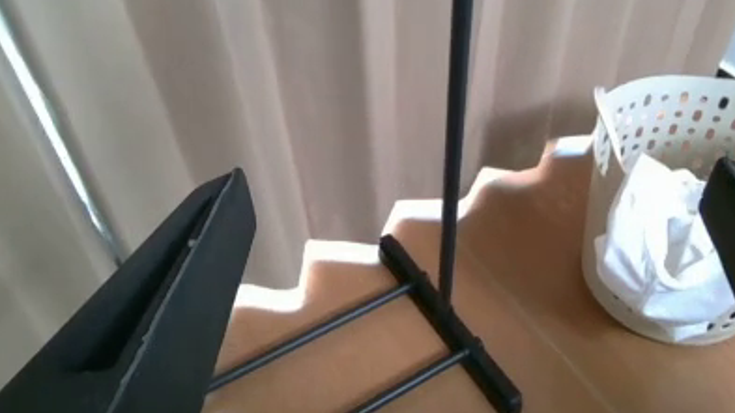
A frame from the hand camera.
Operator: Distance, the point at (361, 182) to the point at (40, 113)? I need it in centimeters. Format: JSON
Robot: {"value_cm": 50.2}
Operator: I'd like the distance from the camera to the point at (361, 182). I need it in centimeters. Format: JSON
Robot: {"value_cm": 105.9}
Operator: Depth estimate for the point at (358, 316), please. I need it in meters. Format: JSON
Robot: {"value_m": 1.073}
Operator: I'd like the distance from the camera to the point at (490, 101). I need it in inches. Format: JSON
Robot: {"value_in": 45.1}
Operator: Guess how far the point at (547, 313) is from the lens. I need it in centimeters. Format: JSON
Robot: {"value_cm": 106.4}
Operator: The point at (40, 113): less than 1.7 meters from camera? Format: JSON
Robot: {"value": true}
